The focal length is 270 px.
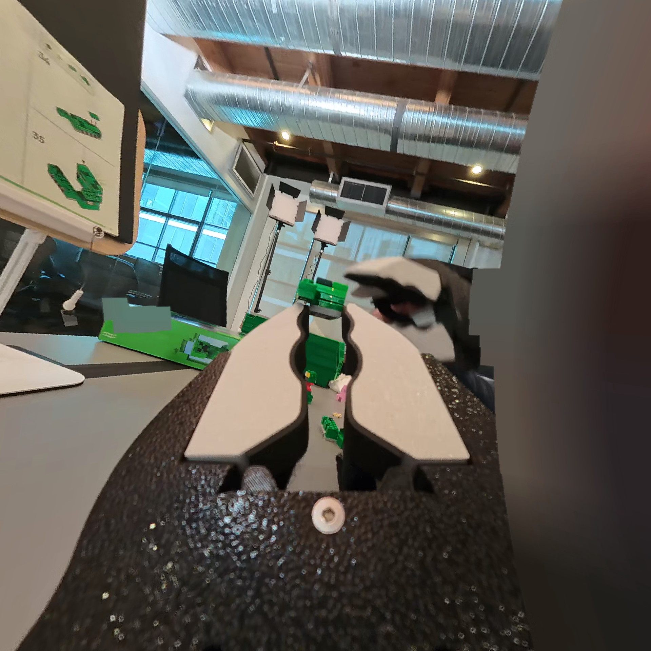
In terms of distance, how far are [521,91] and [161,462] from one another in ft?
12.054

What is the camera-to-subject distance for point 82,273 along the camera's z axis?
2.976 m

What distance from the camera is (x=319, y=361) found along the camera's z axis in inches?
28.44

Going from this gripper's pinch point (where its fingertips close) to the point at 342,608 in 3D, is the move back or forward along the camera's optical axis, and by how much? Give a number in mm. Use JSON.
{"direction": "back", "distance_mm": 104}

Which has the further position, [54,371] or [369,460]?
[54,371]

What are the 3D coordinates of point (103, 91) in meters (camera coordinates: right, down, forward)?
(-0.268, -0.283, 0.329)

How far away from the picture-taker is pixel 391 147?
2.619 m

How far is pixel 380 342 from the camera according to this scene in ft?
0.326

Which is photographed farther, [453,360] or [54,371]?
[54,371]

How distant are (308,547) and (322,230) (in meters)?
2.432

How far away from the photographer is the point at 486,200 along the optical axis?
12.482 ft

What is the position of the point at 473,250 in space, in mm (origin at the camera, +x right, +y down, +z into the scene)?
(2088, -1052, 3844)

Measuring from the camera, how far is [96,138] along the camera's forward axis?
322mm

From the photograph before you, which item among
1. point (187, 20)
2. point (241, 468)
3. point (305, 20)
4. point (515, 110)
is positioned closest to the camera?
point (241, 468)

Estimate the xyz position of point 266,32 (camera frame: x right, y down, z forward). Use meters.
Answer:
(-0.433, -2.150, 2.001)

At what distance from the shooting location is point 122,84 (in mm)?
357

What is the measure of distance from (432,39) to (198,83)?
221.1 centimetres

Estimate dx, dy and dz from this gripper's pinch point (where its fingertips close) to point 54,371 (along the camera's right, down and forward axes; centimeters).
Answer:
(-30.0, 6.0, 15.8)

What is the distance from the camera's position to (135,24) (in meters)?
0.377

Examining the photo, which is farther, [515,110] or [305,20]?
[515,110]

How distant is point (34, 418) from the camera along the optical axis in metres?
0.215

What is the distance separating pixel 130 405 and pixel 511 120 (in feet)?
9.995

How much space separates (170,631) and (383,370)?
0.070m

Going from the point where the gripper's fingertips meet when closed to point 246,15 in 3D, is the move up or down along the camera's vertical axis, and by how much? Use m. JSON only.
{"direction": "up", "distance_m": 2.187}

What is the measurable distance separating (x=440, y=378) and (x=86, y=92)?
1.553ft

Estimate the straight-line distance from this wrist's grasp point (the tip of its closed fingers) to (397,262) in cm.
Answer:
8.4

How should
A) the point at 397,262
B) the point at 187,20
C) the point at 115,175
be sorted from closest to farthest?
the point at 397,262 → the point at 115,175 → the point at 187,20
